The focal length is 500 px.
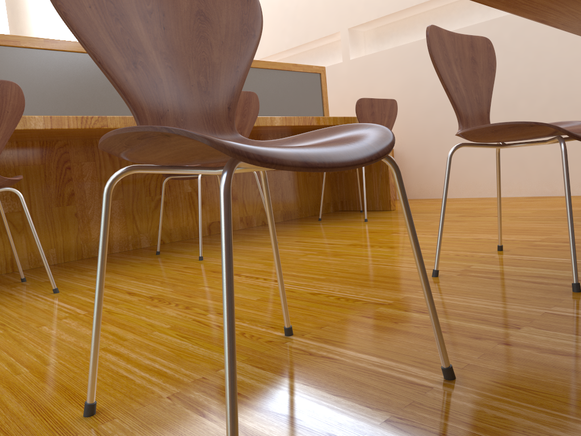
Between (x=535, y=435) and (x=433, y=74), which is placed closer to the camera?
(x=535, y=435)

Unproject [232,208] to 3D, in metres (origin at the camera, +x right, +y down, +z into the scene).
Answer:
(-0.34, -0.06, 2.96)

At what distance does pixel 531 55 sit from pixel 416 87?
0.87 m

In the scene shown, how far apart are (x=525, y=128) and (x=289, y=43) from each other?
3.92 metres

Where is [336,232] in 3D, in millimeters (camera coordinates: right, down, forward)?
(226, 72, 2495)

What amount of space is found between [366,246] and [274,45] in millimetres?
3512

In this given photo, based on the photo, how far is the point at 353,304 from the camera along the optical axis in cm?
121

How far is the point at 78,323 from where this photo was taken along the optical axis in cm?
126

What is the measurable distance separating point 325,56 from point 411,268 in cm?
367

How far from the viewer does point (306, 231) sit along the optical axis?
2643 millimetres

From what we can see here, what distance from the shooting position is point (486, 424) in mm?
626

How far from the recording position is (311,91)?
11.4 feet

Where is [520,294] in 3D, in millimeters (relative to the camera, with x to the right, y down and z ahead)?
(532, 176, 1163)

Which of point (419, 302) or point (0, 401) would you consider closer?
point (0, 401)

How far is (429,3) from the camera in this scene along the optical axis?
3.79m

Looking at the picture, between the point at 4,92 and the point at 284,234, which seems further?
the point at 284,234

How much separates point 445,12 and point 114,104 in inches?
105

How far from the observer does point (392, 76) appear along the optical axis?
13.2 ft

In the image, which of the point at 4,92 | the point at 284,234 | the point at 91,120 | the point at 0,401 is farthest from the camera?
the point at 284,234

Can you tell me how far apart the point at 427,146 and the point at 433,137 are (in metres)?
0.08

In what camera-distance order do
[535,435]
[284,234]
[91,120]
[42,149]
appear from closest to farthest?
[535,435] < [91,120] < [42,149] < [284,234]

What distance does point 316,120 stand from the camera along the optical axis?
110 inches

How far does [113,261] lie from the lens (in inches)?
87.3
